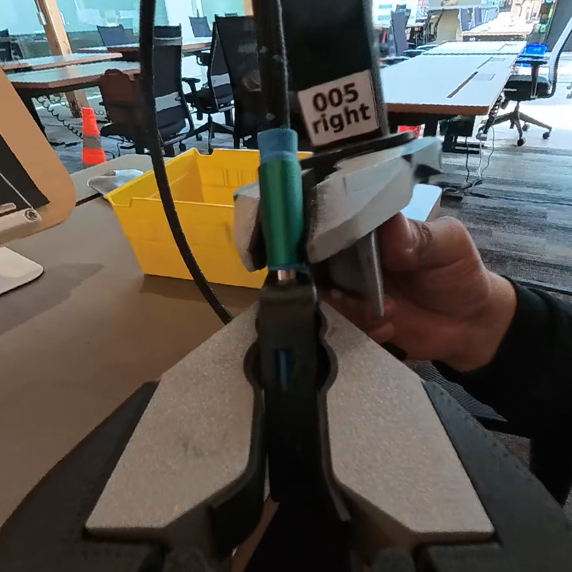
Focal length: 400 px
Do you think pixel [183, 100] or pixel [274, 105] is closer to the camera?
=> pixel [274, 105]
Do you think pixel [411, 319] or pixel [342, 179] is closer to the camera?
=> pixel [342, 179]
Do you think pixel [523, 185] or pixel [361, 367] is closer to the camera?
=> pixel [361, 367]
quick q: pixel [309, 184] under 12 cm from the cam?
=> no
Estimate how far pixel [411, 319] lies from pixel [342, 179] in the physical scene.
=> 12.1 cm
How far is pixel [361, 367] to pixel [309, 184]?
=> 9.9 cm
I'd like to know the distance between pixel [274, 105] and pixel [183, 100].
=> 340.8 cm
